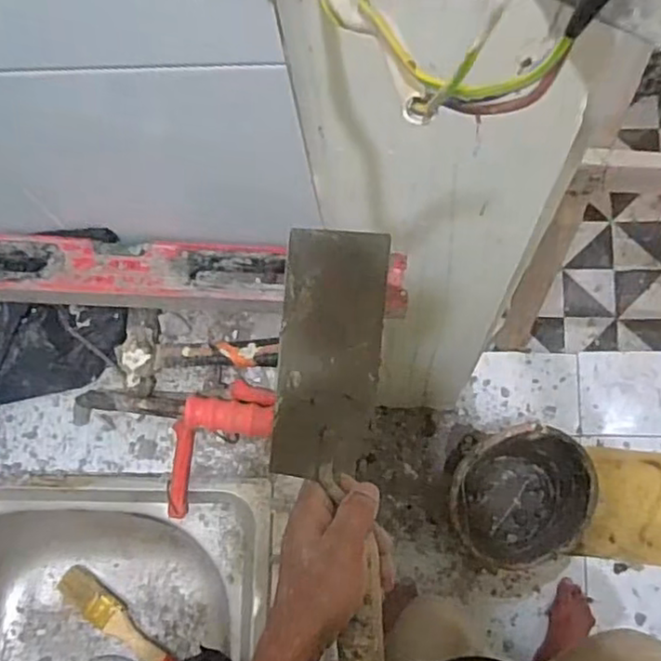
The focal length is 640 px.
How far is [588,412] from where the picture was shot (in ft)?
4.748

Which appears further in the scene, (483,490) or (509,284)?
(483,490)

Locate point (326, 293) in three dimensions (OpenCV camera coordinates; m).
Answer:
(-0.002, -0.021, 0.444)

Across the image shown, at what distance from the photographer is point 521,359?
1507 mm

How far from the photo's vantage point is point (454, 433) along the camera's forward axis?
1444 millimetres

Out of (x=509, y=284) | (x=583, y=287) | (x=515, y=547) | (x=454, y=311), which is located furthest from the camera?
(x=583, y=287)

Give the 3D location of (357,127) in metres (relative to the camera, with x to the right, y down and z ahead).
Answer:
(0.021, -0.145, 0.507)

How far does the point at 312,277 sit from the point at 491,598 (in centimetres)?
114.9

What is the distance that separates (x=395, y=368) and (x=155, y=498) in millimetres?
668

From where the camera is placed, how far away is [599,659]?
72.2 cm

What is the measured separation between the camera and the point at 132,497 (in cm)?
63.7

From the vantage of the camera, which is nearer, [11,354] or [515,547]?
[11,354]

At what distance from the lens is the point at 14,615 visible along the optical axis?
2.298 feet

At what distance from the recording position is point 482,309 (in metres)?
0.870

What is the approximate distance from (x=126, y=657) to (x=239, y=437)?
306mm

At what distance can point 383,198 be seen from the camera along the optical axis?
60.3 centimetres

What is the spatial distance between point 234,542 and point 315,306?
0.287m

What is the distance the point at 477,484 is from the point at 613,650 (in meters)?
0.666

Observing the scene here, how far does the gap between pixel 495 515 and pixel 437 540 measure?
142 mm

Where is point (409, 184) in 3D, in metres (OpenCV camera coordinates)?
(0.069, -0.121, 0.583)

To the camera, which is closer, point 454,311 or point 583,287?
point 454,311

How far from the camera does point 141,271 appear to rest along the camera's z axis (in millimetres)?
642

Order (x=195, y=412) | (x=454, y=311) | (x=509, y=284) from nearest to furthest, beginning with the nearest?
(x=195, y=412)
(x=509, y=284)
(x=454, y=311)
